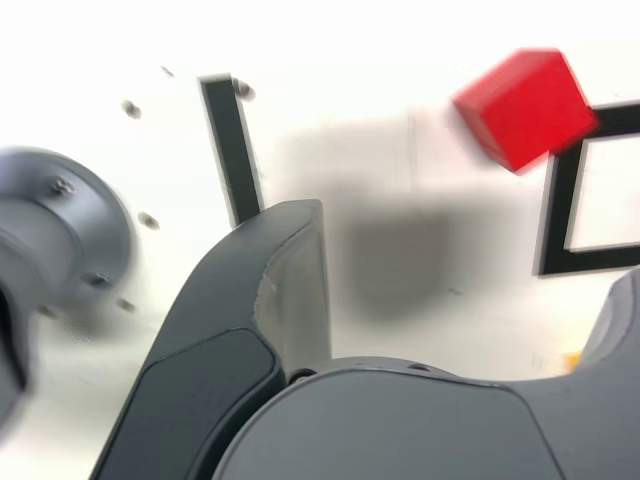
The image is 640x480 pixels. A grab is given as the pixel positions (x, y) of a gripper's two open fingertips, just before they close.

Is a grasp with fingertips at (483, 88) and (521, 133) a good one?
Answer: No

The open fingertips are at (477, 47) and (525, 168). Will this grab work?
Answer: Yes

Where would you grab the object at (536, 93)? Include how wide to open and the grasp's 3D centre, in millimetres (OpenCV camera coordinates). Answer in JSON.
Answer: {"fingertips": [[454, 50], [545, 166]], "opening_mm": 82, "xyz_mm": [96, -66, 200]}

